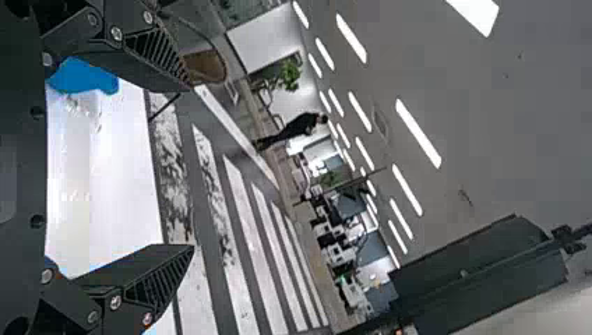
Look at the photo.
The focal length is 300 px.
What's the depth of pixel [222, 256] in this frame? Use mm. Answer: About 2641 millimeters from the camera.
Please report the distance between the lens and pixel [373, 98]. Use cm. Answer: It's 624.3 centimeters away.
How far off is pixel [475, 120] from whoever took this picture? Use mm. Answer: It's about 3087 millimeters away.
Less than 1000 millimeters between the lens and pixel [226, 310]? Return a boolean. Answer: False
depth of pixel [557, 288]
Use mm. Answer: Roughly 2138 millimeters from the viewpoint.
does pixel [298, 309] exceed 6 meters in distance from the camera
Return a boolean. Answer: False
